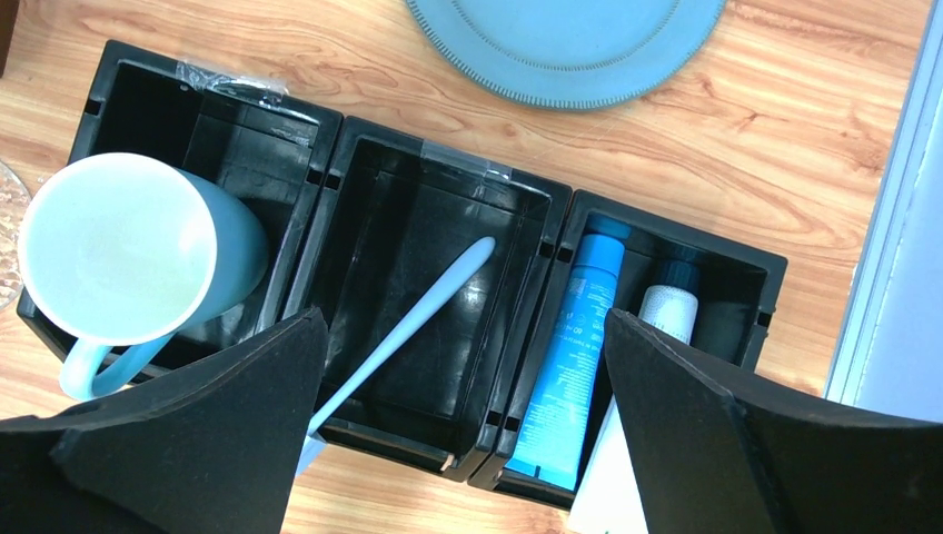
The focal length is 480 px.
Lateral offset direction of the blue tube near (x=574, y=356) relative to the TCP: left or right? I'd say right.
